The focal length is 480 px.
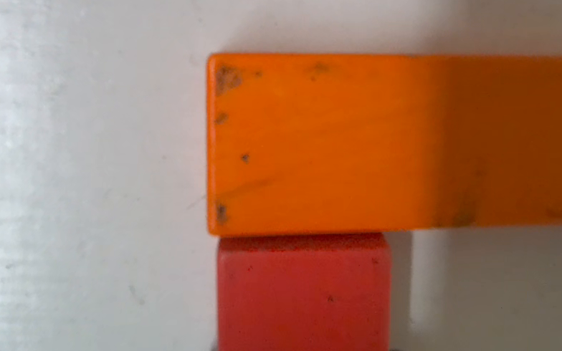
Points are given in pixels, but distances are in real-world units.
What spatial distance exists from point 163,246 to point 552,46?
3.33 inches

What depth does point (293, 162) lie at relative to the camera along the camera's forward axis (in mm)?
78

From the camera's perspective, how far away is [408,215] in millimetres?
84

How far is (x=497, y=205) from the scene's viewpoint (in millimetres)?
86

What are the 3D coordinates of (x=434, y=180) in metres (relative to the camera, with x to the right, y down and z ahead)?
(0.026, 0.000, 0.083)

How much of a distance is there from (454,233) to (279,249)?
4.3 cm

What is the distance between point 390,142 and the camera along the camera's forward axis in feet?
0.263

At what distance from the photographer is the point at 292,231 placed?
0.266 feet

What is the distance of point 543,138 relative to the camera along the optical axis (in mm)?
84

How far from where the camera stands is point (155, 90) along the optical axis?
8.5 cm

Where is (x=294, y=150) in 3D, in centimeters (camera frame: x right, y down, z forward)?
(0.2, -0.4, 7.8)

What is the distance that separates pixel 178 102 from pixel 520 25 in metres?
0.067

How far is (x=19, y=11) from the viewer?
0.079 metres

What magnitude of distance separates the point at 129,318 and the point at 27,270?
0.021 metres

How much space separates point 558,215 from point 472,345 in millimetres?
36

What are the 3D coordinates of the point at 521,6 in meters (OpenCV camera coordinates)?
(0.047, -0.031, 0.091)

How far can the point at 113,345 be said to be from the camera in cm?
9.8
